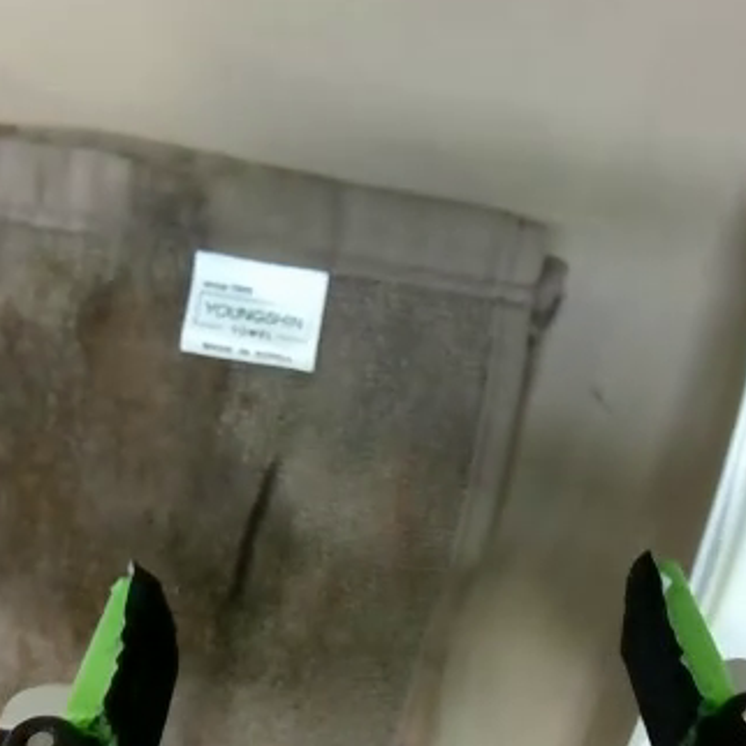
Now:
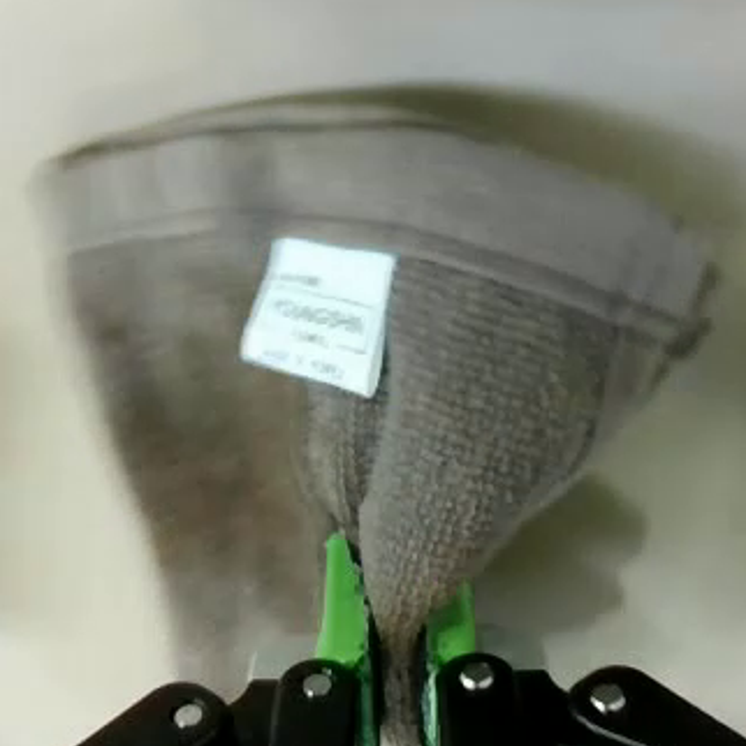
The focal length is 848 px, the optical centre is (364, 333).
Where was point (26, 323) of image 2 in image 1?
out of view
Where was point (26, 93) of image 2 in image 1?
out of view
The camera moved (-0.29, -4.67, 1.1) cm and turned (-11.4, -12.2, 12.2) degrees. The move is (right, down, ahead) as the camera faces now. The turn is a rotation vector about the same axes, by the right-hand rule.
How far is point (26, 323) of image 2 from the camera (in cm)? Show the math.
Match in image 1: out of view, so can't triangulate
Depth ≈ 22.5 cm
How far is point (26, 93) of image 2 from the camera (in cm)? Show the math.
Match in image 1: out of view, so can't triangulate
Depth ≈ 20.0 cm
